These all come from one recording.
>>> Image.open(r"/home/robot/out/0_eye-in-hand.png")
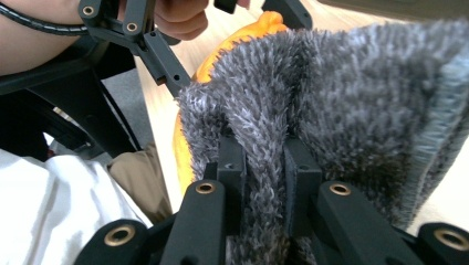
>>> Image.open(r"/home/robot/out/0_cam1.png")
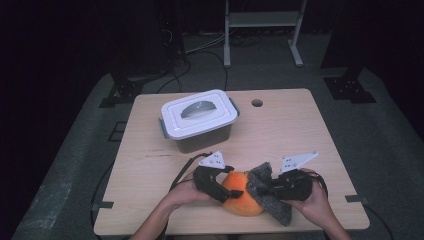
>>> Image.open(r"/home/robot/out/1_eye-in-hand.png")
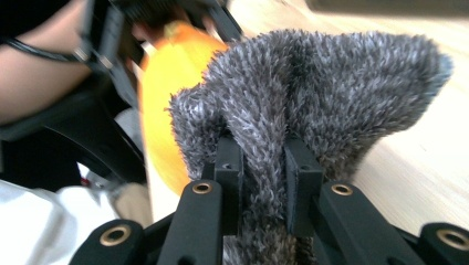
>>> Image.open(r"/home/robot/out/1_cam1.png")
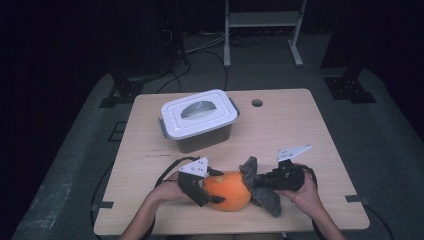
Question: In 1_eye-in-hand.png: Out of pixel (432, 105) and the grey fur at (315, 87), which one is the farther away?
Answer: Pixel (432, 105).

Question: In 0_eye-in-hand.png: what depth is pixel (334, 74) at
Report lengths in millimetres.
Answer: Approximately 75 millimeters.

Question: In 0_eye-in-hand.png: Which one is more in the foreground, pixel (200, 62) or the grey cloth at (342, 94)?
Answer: Should be the grey cloth at (342, 94).

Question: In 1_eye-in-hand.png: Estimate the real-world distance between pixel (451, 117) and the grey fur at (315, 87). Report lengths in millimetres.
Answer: Around 138 millimeters.

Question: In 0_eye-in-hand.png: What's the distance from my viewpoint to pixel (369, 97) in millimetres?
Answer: Estimated at 71 millimeters.

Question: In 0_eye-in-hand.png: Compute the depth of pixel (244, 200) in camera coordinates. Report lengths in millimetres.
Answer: Its depth is about 76 millimeters.

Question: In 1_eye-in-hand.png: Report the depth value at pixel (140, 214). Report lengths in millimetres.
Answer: 325 millimeters.

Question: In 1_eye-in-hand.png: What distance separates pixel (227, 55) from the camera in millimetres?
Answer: Maybe 78 millimeters.

